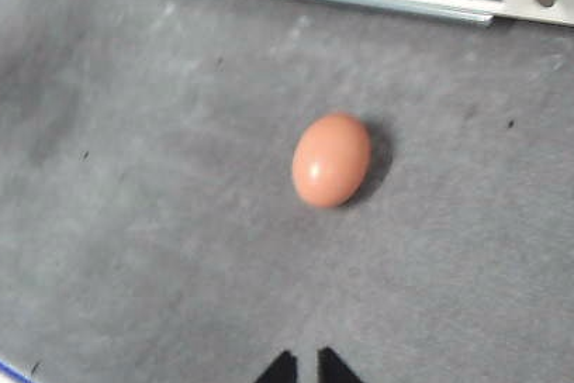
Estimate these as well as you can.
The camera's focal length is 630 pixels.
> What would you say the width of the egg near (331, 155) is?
4.3 cm
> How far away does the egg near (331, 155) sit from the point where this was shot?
35.5 cm
